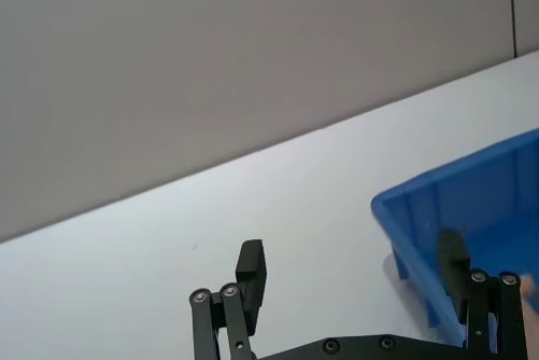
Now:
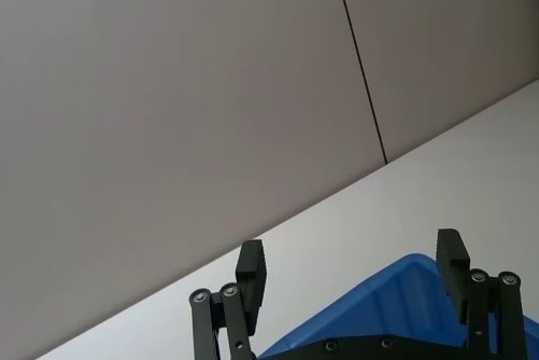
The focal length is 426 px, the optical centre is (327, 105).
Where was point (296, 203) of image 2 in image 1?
[420, 82]
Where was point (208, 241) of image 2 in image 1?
[336, 103]
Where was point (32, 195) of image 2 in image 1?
[199, 36]
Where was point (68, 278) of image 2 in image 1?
[222, 112]
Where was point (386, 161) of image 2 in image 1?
[515, 53]
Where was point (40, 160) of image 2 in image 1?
[206, 4]
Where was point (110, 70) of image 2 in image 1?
out of view
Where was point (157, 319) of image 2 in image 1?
[293, 158]
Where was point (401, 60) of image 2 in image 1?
out of view
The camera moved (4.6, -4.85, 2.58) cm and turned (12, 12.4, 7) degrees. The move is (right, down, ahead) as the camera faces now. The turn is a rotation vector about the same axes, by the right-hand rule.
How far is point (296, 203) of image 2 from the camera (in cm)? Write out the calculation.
Match in image 1: (420, 82)
Lens distortion: small
Corrected for the turn = (420, 82) rotated by (-12, -12.4, -7) degrees = (329, 166)
Parallax in y = 166 - 203 = -37 px
Pixels from centre = 166 - 105 = 61 px
Depth = (focal length × move down - pixels from centre × move ahead) / parallax = (426 × (-4.85) - 61 × 2.58) / (-37) = (-2066.1 - 157.38) / (-37) = -2223.48 / (-37) = 60.1 cm
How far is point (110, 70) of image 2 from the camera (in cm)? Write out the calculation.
Match in image 1: out of view, so can't triangulate
Depth ≈ 45.8 cm
